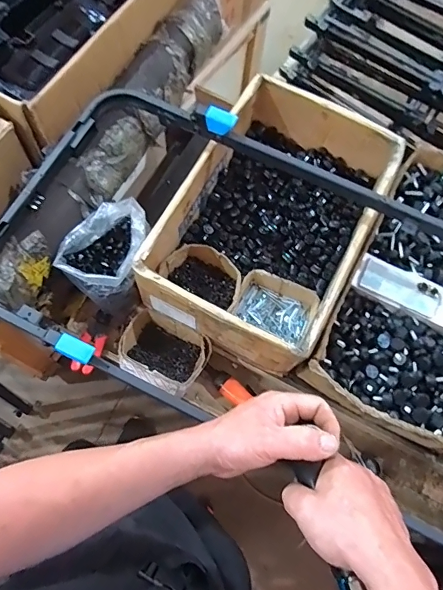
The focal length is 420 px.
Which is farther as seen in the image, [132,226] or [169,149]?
[169,149]

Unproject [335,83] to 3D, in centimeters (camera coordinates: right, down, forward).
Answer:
(46.4, -85.2, 176.5)

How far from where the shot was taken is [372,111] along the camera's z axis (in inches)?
68.63

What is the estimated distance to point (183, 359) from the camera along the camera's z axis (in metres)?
0.866

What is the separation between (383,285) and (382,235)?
11.7 centimetres

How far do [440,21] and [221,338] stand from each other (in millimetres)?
1809

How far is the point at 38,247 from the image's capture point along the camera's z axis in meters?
0.739

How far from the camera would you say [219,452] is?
1.306 feet

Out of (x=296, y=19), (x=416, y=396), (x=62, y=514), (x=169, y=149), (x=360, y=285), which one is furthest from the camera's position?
(x=296, y=19)

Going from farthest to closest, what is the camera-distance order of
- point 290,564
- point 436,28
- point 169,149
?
point 436,28
point 290,564
point 169,149

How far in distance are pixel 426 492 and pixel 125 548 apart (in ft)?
2.185

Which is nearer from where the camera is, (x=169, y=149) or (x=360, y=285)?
(x=360, y=285)

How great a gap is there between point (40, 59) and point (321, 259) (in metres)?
0.713

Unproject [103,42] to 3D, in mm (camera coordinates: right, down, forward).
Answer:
(-228, -486, 840)

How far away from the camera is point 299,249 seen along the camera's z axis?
0.914m

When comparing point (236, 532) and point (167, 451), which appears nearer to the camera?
point (167, 451)

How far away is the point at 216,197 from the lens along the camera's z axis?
965 mm

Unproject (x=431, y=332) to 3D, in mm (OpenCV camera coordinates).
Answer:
(424, 78, 845)

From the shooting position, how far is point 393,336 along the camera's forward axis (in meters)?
0.817

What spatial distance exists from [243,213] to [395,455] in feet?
2.000

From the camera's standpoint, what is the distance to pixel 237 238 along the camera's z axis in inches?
37.12

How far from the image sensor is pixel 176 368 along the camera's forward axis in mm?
851

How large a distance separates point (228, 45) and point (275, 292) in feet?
2.540
